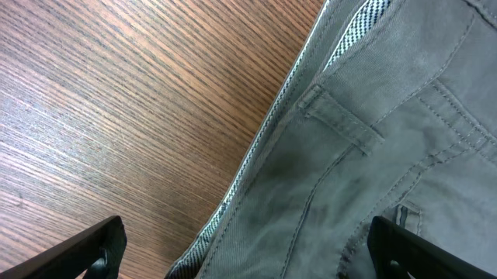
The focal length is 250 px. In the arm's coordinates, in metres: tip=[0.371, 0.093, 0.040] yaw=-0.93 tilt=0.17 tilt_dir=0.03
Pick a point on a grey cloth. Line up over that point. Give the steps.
Grey cloth: at (373, 146)
Going straight down, the gripper lands at: (238, 170)
Gap right in the picture ≈ 0.080 m
Gap up in the picture ≈ 0.013 m
Picture right, in the arm's axes = (cos(yaw), sin(yaw)) = (cos(-0.93), sin(-0.93)) = (0.598, -0.802)
Picture up, in the arm's axes = (-sin(yaw), cos(yaw)) = (0.802, 0.598)
Move = gap right · picture right + gap up · picture up = 0.080 · (0.598, -0.802) + 0.013 · (0.802, 0.598) = (0.058, -0.056) m
Target = tip + move = (0.371, 0.093) + (0.058, -0.056) = (0.429, 0.037) m
Distance to move = √(0.058² + (-0.056)²) = 0.081 m
Lined up before moving (within 0.02 m)? 0.081 ≥ 0.02, so no
